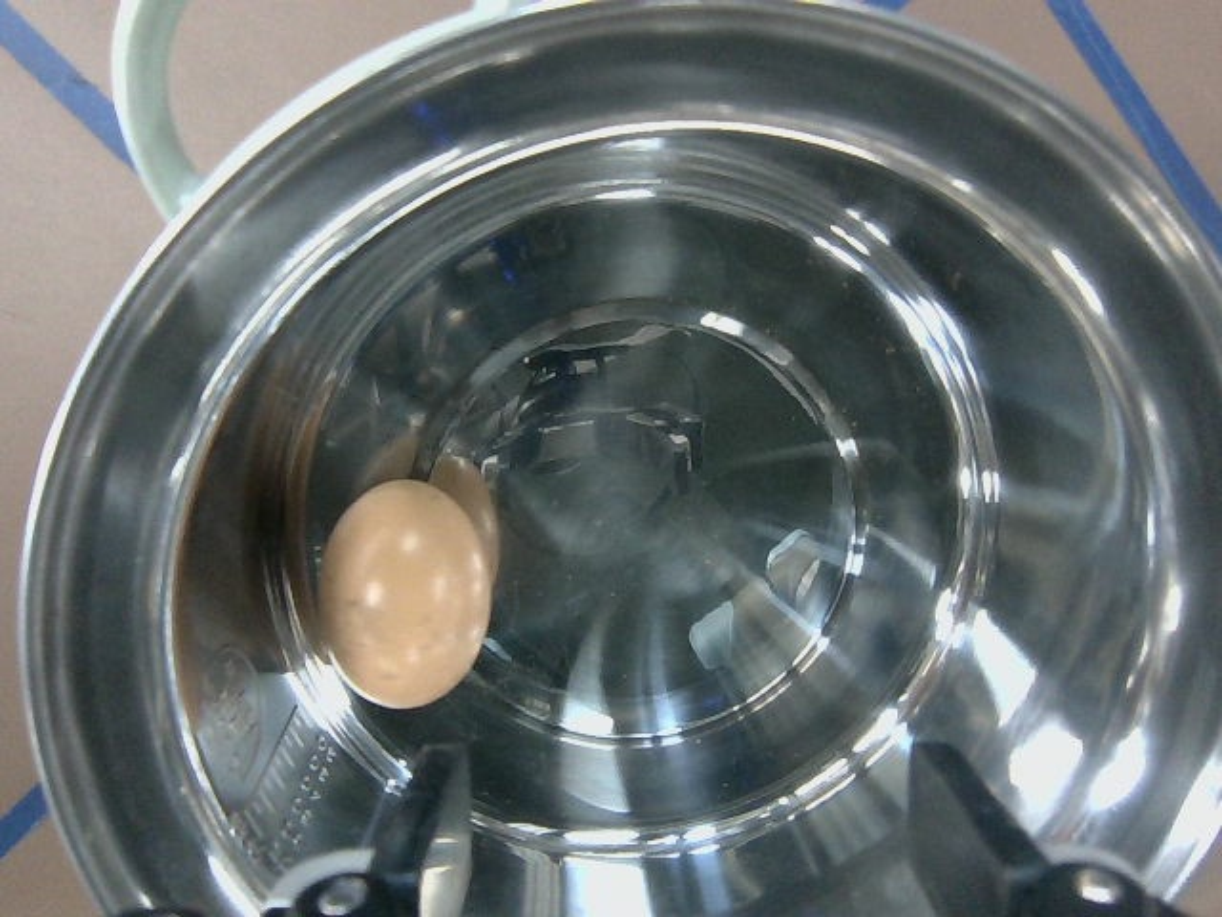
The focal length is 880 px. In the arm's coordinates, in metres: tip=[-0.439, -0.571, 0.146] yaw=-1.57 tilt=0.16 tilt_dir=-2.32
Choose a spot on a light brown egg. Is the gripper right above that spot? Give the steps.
Light brown egg: pixel (405, 595)
Going straight down, the gripper lands at: (611, 569)
Offset right in the image ≈ -0.057 m
Offset up in the image ≈ 0.008 m, after correcting for the viewing angle (in raw pixels, the point is below the landing spot)
Image right, in the arm's axes = (cos(yaw), sin(yaw)) = (cos(-1.57), sin(-1.57)) = (0.001, -1.000)
Image up, in the arm's axes = (-sin(yaw), cos(yaw)) = (1.000, 0.001)
Move = offset right × image right + offset up × image up = -0.057 × (0.001, -1.000) + 0.008 × (1.000, 0.001) = (0.008, 0.057) m
Goal = tip + move = (-0.439, -0.571) + (0.008, 0.057) = (-0.431, -0.514) m
Distance to move = √(0.008² + 0.057²) = 0.058 m
Lined up (within 0.02 m)? 0.058 ≥ 0.02, so no
